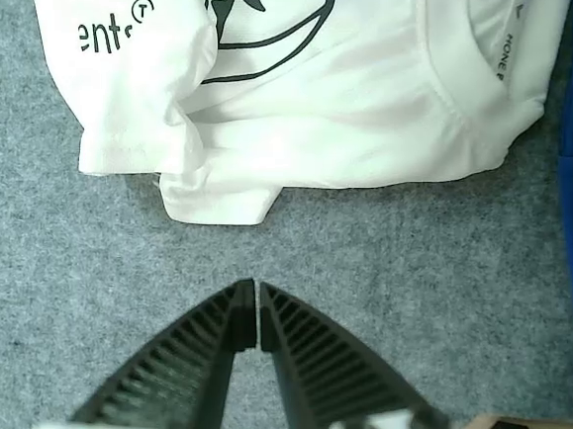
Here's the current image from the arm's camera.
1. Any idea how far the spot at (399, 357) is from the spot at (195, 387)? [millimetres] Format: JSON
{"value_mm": 159}
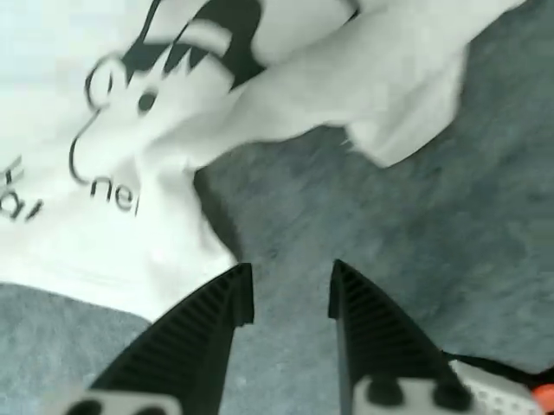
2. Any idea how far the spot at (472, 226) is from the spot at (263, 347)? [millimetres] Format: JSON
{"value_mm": 136}
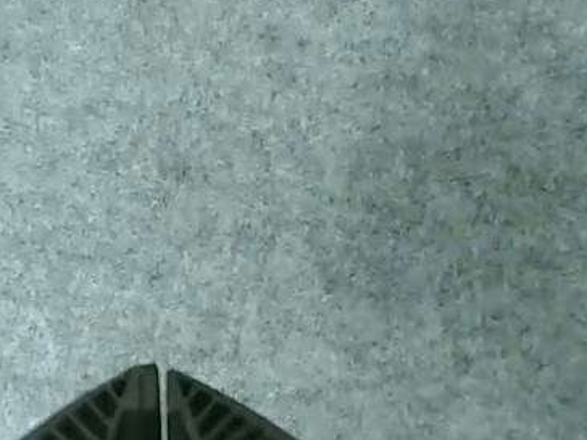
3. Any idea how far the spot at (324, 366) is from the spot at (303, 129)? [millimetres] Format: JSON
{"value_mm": 80}
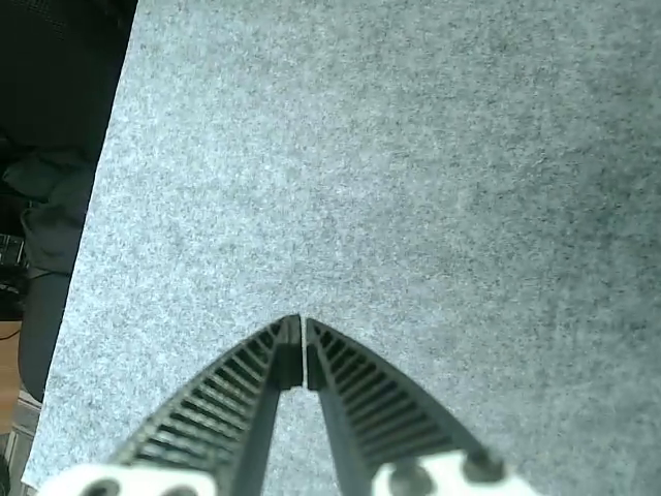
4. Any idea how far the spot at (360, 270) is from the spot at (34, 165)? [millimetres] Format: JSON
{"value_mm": 664}
